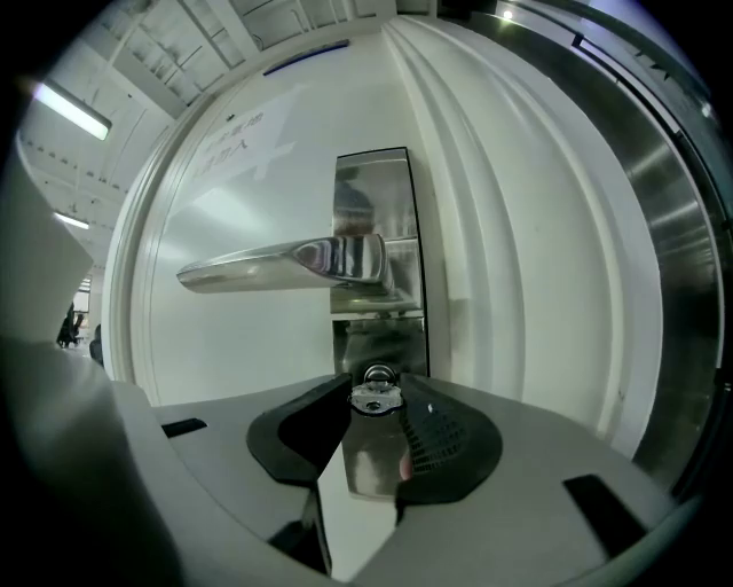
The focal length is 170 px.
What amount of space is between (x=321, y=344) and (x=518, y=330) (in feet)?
0.420

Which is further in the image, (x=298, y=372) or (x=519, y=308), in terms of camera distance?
(x=298, y=372)

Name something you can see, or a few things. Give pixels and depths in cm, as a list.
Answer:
- lever handle [275,265]: 6.5 cm
- small silver key [375,397]: 9.7 cm

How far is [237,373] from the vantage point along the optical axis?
13.9 centimetres

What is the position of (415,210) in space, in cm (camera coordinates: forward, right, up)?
(11.9, 3.3, 5.9)

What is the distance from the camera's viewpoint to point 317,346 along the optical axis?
4.97 inches

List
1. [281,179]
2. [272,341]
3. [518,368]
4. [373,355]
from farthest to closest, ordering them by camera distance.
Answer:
[281,179] → [272,341] → [373,355] → [518,368]

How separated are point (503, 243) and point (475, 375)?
0.076 m

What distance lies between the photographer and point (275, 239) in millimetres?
148

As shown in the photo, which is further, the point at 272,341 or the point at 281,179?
the point at 281,179

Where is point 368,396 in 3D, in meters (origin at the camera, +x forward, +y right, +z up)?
(0.097, -0.001, -0.066)

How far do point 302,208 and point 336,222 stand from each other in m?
0.045

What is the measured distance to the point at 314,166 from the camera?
0.153 metres

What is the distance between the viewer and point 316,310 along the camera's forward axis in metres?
0.130

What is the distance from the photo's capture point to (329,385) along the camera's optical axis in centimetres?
8.7

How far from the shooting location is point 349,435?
115mm

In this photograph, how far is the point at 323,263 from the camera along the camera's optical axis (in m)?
0.064

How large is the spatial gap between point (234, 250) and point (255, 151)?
15.7 cm
